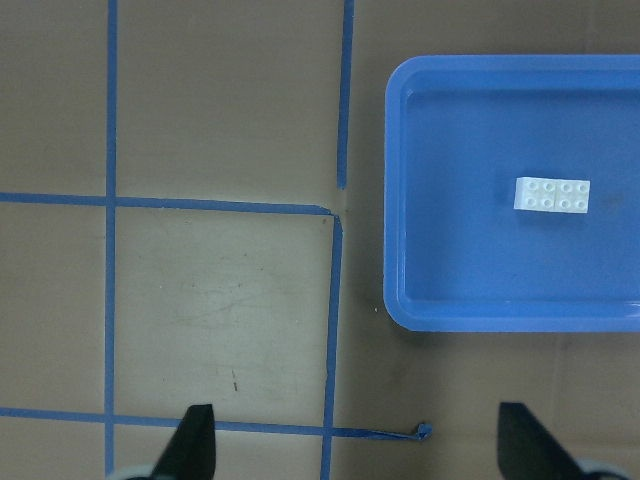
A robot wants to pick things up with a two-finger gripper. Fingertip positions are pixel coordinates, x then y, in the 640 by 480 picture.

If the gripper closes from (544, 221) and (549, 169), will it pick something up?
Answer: Yes

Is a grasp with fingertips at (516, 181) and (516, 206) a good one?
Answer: No

